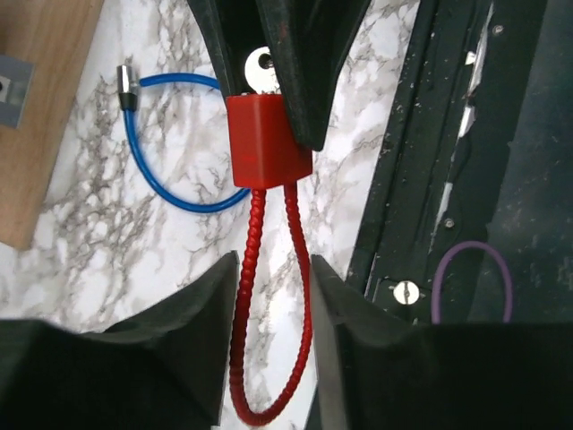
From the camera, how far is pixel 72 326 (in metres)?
0.522

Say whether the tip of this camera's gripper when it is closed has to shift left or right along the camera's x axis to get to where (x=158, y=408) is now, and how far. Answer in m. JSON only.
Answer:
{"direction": "left", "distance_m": 0.018}

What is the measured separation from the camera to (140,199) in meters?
0.503

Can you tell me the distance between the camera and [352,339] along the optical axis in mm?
62

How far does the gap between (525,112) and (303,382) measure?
17.22 inches

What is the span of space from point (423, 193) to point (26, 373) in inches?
17.74

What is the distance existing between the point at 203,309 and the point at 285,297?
0.385 m

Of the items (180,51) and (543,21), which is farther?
(180,51)

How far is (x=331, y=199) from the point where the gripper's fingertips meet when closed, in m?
0.317

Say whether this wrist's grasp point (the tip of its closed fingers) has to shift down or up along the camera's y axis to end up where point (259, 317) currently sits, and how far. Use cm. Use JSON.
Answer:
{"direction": "down", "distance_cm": 11.4}

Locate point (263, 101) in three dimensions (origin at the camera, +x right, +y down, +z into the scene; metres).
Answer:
(-0.008, -0.037, 0.109)

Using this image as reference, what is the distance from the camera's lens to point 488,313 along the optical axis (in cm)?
42.3

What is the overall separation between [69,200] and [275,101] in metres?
0.526

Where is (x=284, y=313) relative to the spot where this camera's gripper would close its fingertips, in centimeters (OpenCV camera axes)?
(0.0, 10.7, 31.9)

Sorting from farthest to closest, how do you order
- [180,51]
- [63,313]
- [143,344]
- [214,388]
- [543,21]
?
[63,313] > [180,51] > [543,21] > [214,388] > [143,344]

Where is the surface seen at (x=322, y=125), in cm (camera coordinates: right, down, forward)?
(1.2, -3.3, 12.5)

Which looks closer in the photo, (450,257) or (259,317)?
(450,257)

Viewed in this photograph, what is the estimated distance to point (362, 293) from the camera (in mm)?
456

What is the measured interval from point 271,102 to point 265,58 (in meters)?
0.023

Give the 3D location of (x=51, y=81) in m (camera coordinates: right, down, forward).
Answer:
(-0.353, -0.205, 0.515)

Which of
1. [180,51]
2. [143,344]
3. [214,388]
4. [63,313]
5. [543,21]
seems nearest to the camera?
[143,344]

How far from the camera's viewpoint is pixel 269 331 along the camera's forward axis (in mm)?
471

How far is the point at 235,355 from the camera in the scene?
125mm

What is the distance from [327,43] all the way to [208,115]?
0.395 m

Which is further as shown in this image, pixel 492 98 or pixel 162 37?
pixel 162 37

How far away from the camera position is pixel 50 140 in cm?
51.7

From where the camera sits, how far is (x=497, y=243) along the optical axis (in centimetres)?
42.2
